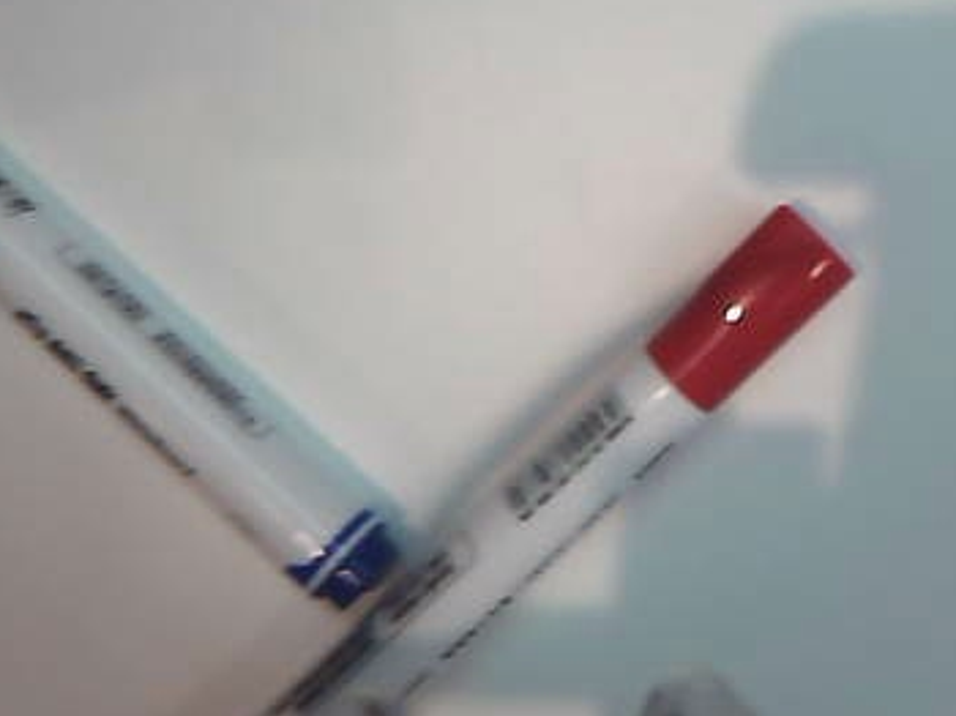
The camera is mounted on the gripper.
[request] If the red cap at pixel [785, 271] gets towed away from the middle of the image, which side goes last, right or left? Return JSON.
[reply] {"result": "left"}
[request] Which direction, right or left, in the image should the red cap at pixel [785, 271] be carried to place it onto the blue marker at pixel [178, 389]? Return JSON.
[reply] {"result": "left"}
[request] If the gripper needs to reach the blue marker at pixel [178, 389], does it go right or left from the camera's viewpoint? Return JSON.
[reply] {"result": "left"}
